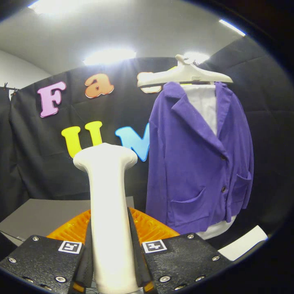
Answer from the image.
Give the 3D distance separating the white shirt seen at (x=206, y=104) and the purple jacket seen at (x=193, y=163). I need it in mm.
The distance is about 213 millimeters.
Give the 3D distance separating the spot at (x=71, y=71) and the spot at (x=188, y=173). I need it in mm.
The distance is about 1158 millimeters.
Give the 3D distance separating the spot at (x=215, y=174) and the spot at (x=72, y=167). I need it in mm.
The distance is about 855 millimeters.
Give the 3D distance separating the spot at (x=20, y=225) and the spot at (x=201, y=162). I need it in mm.
The distance is about 630 millimeters.
Say the depth of the purple jacket seen at (x=193, y=163). I need it in mm.
375 millimeters or so.
Give me the range from the camera to the white shirt seen at (x=206, y=104). I need it in mm.
About 381 millimeters from the camera.
Which has the larger depth value, the spot at (x=20, y=225) or the spot at (x=72, y=167)?
The spot at (x=72, y=167), I'd say.
From the camera's point of view, is the spot at (x=47, y=99) or the spot at (x=215, y=174) farther away?
The spot at (x=47, y=99) is more distant.
